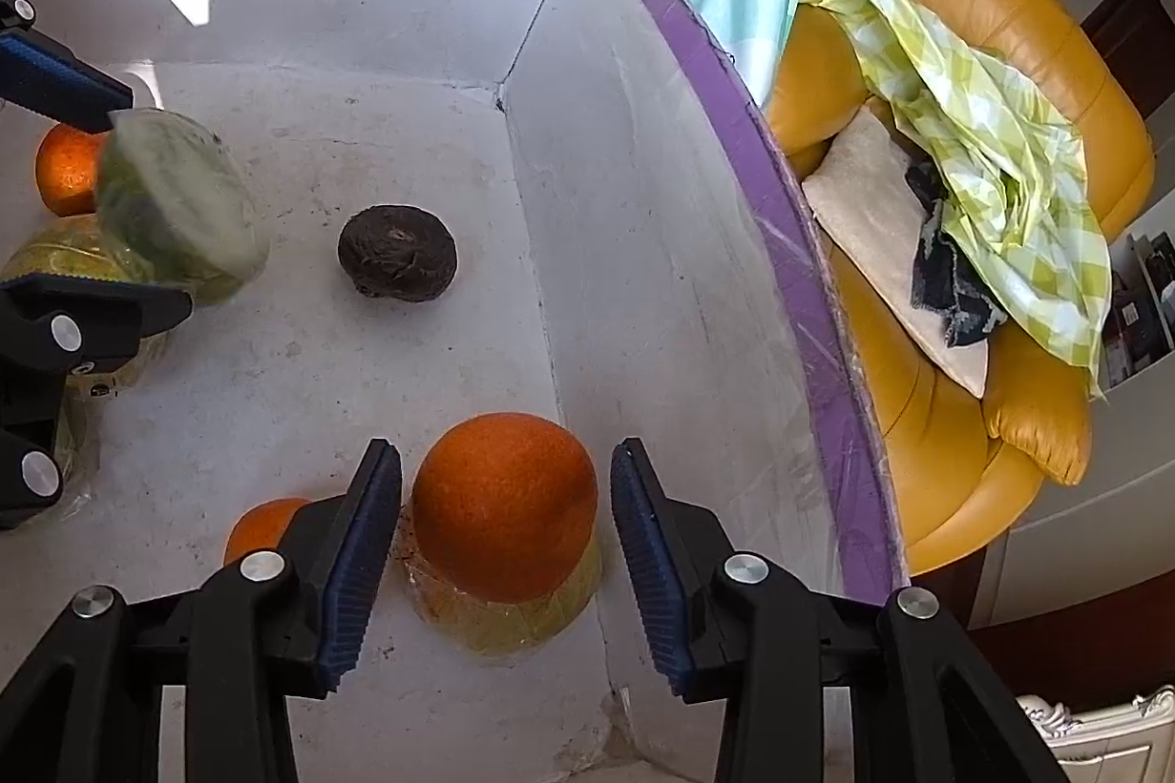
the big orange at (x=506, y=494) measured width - 3.4 centimetres
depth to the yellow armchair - 61.6 centimetres
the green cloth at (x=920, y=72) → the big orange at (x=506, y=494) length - 90.2 centimetres
